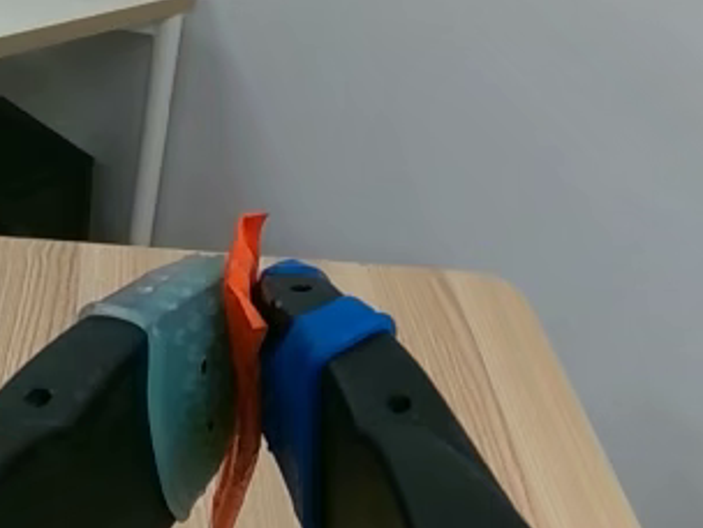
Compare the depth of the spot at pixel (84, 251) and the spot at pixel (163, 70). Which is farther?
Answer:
spot at pixel (163, 70)
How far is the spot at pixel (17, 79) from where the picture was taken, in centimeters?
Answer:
143.3
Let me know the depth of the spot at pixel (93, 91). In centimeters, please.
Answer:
133.5
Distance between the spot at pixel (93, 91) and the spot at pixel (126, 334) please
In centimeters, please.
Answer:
131.5
